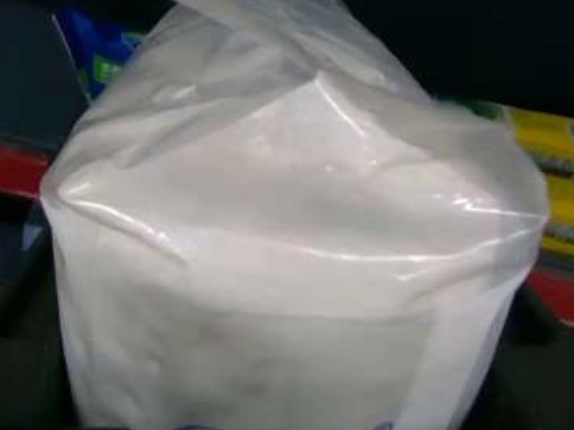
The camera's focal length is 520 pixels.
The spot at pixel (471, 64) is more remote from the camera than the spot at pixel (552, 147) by nine centimetres.
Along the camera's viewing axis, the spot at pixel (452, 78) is fifty-one centimetres out.
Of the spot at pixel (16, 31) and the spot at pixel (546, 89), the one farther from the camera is the spot at pixel (546, 89).
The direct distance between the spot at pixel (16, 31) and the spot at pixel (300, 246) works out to forty-five centimetres.
